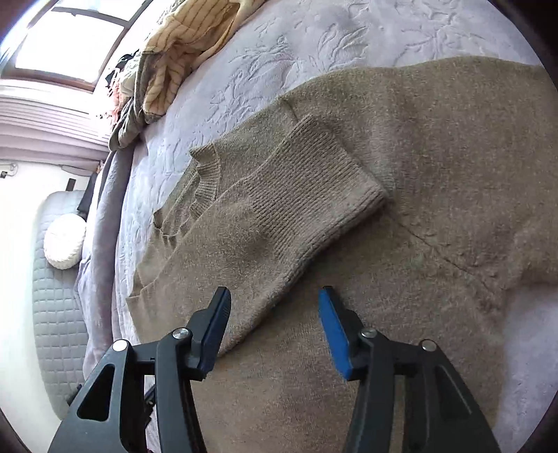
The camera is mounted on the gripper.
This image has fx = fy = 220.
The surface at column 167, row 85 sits 12 inches from the camera.
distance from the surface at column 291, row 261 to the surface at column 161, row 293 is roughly 8 inches
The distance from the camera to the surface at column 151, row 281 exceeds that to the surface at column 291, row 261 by 6 inches.
